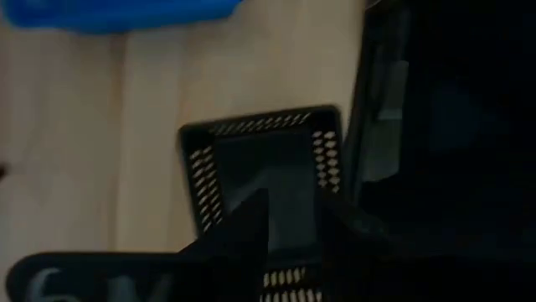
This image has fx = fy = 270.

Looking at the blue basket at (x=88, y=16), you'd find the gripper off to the right in this shot.
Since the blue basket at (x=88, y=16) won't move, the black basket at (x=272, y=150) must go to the left in the image to meet it.
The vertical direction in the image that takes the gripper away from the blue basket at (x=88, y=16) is down.
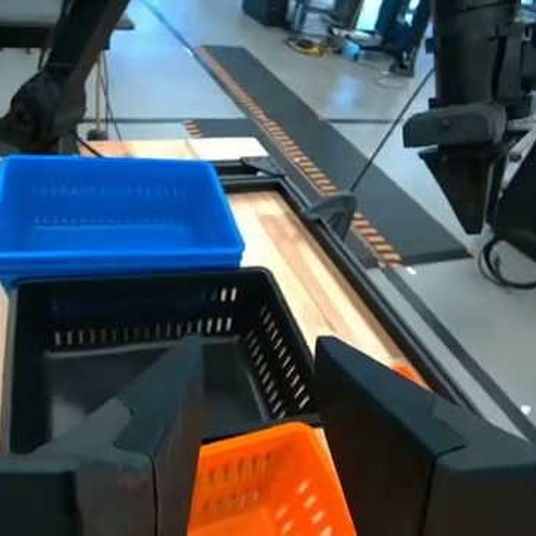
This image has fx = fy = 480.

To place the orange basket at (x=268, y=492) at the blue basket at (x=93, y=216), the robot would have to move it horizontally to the left in the image.
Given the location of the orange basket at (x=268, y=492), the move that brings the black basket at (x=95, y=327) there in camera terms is 103 mm to the right, 75 mm down and 67 mm back.
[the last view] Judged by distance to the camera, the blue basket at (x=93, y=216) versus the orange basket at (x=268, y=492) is farther.
